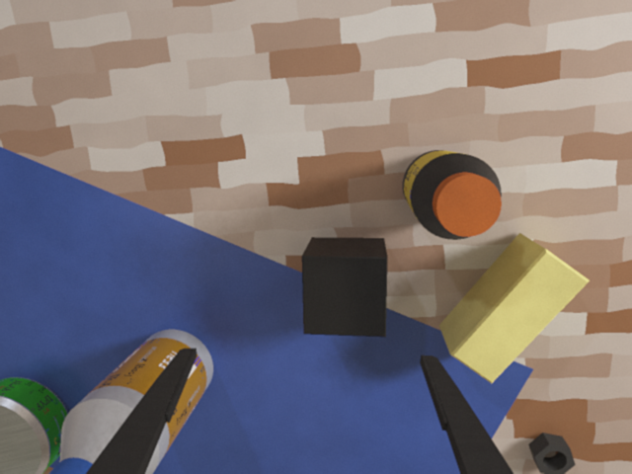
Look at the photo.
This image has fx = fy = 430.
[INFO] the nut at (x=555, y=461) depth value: 33cm
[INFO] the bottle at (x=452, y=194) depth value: 21cm
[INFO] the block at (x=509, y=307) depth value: 26cm
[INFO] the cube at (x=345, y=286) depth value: 27cm
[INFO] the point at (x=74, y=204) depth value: 33cm
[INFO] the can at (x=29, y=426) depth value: 34cm
